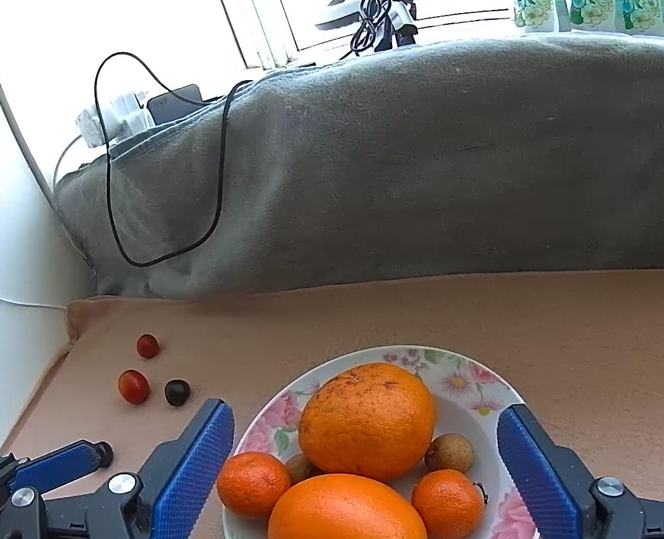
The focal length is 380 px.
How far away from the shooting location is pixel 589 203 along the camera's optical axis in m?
0.221

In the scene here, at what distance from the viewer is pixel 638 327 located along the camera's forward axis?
0.669 feet

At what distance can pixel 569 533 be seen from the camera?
54mm

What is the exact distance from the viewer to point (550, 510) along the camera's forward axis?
0.064m

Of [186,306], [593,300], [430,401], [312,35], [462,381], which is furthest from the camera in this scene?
[312,35]

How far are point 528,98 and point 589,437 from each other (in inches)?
8.08

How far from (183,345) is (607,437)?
1.248ft

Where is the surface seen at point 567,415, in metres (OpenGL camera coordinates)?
(0.140, -0.085, -0.185)

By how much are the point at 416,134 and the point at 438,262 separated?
109 mm

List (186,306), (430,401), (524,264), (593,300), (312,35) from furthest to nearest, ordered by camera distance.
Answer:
(312,35)
(186,306)
(524,264)
(593,300)
(430,401)

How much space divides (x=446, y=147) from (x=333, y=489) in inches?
8.15

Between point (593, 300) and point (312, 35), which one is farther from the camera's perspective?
point (312, 35)

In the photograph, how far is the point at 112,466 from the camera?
27.2cm

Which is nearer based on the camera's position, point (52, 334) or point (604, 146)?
point (604, 146)

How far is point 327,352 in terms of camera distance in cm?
29.9

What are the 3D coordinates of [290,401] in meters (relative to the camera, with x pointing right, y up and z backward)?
(-0.028, -0.086, -0.240)

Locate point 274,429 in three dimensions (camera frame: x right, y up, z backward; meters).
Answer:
(-0.039, -0.102, -0.230)

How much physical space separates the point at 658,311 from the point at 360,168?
243 mm

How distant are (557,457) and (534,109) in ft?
0.663

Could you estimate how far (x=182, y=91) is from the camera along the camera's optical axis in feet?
1.249

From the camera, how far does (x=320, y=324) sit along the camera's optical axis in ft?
1.068

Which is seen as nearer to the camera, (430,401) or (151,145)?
(430,401)

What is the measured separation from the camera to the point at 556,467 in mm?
70
